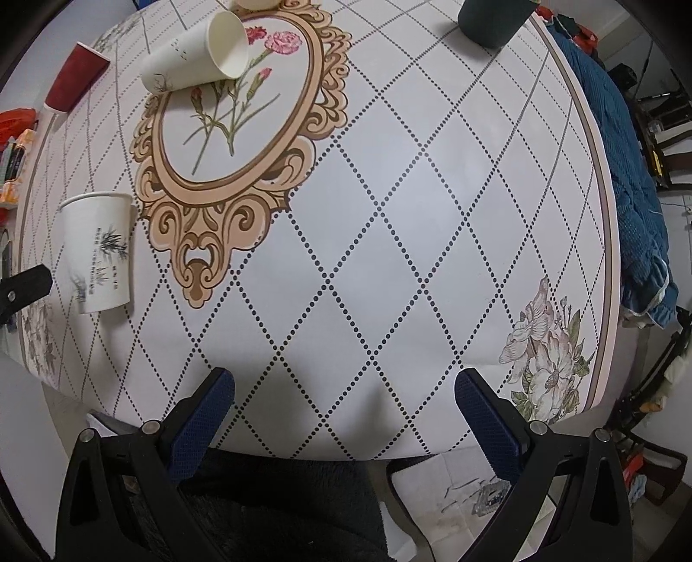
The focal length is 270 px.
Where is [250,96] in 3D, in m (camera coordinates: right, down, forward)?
(-0.079, -0.165, 0.168)

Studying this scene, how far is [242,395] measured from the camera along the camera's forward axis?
0.181 meters

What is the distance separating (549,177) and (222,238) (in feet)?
0.956

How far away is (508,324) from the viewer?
183 mm

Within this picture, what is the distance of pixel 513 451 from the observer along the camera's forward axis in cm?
5.6

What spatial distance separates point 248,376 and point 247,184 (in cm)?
14.1

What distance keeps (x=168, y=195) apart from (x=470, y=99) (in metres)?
0.274

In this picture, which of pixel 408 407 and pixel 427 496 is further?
pixel 427 496

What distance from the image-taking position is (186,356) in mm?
178

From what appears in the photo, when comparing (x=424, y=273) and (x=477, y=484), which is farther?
(x=477, y=484)

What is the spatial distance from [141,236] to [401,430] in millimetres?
265

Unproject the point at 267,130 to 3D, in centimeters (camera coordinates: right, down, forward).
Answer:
(-5.9, -12.5, 17.1)

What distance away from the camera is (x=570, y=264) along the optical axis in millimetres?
183

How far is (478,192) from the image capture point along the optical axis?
0.583ft

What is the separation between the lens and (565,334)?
0.611 ft

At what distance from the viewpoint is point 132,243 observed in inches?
6.77
